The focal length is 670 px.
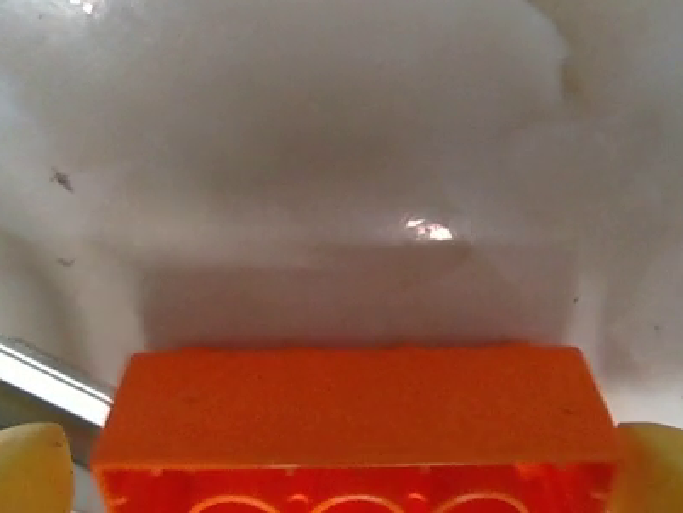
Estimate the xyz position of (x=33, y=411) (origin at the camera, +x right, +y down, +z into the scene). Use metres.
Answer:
(-0.051, 0.026, 0.112)

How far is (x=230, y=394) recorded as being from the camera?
0.295 ft

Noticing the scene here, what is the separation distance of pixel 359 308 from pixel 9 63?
0.182 ft

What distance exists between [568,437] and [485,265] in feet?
0.08

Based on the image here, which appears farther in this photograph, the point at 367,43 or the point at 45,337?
the point at 45,337

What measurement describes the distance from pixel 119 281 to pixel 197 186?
0.80 inches

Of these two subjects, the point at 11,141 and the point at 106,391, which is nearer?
the point at 11,141

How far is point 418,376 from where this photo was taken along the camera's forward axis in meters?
0.09

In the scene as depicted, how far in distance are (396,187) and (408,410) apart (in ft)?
0.09

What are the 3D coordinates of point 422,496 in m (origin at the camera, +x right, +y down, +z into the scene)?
(0.010, 0.030, 0.087)

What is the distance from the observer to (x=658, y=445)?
0.275ft

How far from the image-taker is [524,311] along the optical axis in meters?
0.10

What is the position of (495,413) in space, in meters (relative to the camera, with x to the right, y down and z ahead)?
(0.020, 0.020, 0.087)

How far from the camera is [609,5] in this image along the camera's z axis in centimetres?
7.3

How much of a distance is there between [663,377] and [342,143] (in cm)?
6.4

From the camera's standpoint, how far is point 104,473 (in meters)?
0.08

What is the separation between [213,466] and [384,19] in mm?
56

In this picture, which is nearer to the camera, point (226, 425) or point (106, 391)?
point (226, 425)

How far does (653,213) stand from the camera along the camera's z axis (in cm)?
8.8

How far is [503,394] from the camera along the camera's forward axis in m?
0.09

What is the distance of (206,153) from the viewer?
0.08 m
